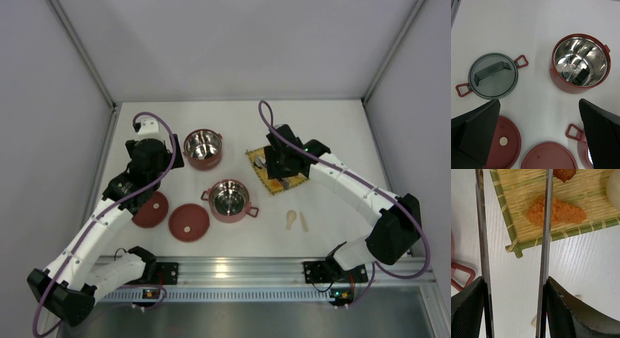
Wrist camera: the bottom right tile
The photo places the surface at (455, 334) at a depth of 7.6 centimetres.
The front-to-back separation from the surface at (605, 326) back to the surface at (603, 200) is 19.3 centimetres.
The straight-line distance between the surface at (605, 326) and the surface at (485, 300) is 9.0 centimetres.
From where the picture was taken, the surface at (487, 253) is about 28.5 centimetres away.
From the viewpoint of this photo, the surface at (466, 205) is 26.5 centimetres away.
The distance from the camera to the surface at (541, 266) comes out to 29.3 centimetres.
